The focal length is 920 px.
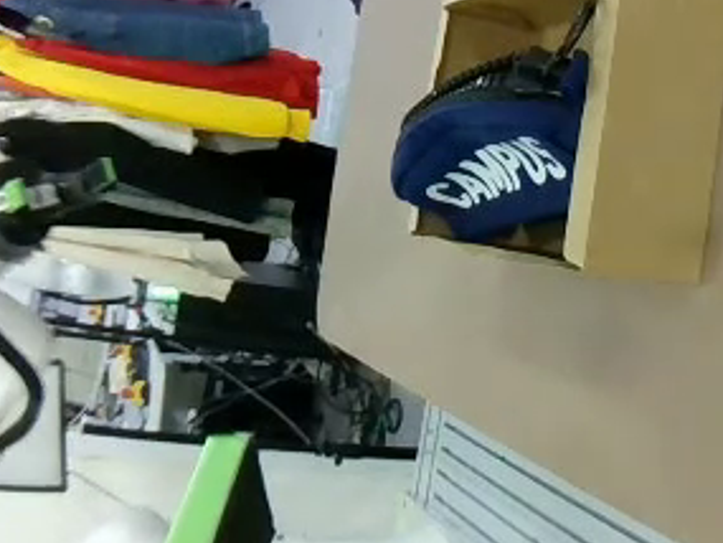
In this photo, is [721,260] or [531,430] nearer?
[721,260]

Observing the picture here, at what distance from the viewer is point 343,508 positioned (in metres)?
1.242

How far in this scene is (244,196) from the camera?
81.92 inches

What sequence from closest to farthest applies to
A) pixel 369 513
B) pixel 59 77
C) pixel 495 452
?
pixel 495 452 → pixel 369 513 → pixel 59 77

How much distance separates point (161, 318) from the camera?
9.625 ft

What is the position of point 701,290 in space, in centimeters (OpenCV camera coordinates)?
(19.4, 1.3, 50.3)

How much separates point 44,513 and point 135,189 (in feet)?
3.122

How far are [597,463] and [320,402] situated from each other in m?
3.000

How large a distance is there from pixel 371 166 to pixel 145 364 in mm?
2282

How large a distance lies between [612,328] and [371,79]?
1.857 feet

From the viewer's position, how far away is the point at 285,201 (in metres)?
2.115

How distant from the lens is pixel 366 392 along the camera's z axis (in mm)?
3278

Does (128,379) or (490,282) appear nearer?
(490,282)

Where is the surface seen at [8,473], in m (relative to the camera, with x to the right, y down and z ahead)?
(-0.472, 0.271, 1.146)

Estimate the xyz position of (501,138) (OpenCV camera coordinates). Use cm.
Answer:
(8.3, -7.9, 53.9)

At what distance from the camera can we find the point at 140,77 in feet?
6.446

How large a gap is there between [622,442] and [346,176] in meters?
0.623

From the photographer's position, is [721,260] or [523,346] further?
[523,346]

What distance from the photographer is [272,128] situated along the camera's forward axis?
2.031m

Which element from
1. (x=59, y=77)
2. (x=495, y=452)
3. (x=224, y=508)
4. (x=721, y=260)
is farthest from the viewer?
(x=59, y=77)

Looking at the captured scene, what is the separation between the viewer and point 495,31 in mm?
698

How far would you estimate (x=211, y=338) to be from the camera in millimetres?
2959

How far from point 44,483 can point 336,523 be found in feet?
1.294
